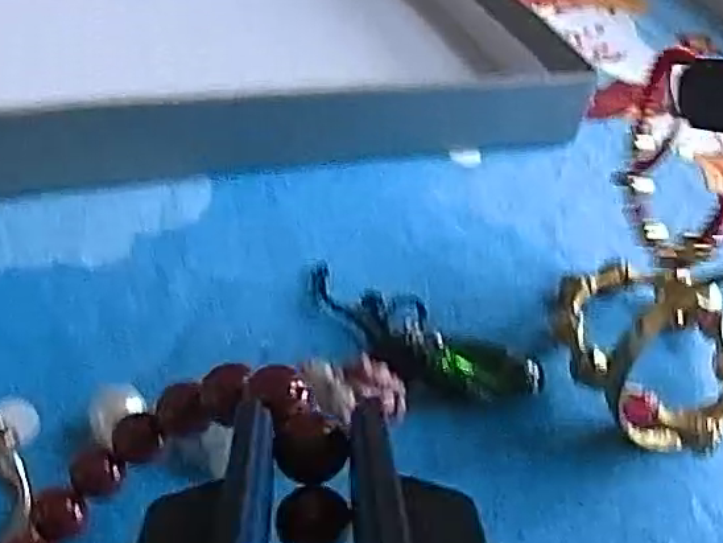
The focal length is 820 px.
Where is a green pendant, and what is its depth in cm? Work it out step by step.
Position in the image: (479, 369)
Edges: (313, 295), (522, 396)
Span in the image = sqrt((522 - 313)^2 + (396 - 295)^2) = 232 px
Real span ≈ 6.3 cm
Depth = focal length * real span / span in the image = 820 * 6.3 / 232 = 22.3 cm
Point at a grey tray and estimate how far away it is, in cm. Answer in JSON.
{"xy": [172, 132], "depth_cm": 23.6}
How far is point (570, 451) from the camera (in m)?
0.198
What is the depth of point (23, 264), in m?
0.212
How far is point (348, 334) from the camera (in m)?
0.216
